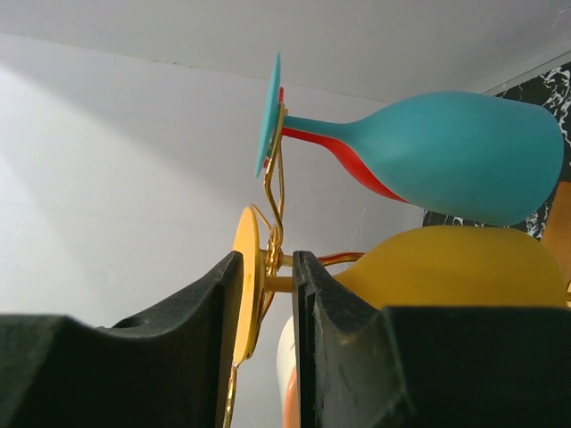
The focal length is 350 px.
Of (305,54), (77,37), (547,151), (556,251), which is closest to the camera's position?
(547,151)

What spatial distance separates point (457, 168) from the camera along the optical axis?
0.656 feet

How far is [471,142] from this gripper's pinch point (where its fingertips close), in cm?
13.6

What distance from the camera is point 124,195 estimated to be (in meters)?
0.646

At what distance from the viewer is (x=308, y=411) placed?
0.291ft

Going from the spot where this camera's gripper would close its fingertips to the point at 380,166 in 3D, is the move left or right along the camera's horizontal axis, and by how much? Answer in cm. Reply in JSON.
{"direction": "right", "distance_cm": 6.7}

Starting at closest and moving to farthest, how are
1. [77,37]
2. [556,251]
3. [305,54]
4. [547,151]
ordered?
1. [547,151]
2. [556,251]
3. [305,54]
4. [77,37]

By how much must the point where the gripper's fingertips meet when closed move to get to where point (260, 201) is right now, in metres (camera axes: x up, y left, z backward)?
(0.046, 0.042, -0.525)

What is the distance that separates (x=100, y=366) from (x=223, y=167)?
64.6 centimetres

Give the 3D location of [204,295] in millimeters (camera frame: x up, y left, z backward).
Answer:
(-20, 21, -91)

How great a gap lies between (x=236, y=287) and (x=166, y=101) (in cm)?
61.3

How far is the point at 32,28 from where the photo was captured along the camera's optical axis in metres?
0.590

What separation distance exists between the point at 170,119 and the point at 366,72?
360mm

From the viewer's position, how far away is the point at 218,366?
86 millimetres

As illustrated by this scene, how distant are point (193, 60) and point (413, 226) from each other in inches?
20.66

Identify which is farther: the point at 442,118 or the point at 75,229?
the point at 75,229

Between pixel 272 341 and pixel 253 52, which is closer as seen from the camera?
pixel 253 52

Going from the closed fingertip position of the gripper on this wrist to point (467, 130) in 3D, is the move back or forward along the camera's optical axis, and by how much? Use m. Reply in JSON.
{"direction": "forward", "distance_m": 0.048}

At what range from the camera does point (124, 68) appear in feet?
2.094

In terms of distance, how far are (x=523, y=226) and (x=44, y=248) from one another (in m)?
0.765

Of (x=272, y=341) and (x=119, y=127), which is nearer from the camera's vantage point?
(x=119, y=127)

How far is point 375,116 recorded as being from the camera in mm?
222

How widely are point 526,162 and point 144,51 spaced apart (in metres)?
0.626

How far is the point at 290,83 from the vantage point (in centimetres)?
67.1

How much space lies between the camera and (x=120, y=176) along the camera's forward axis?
64.4 cm

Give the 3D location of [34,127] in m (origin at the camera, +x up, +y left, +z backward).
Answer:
(0.161, 0.453, -0.624)

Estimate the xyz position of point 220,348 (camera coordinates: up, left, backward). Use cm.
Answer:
(-3.4, 1.7, -9.0)
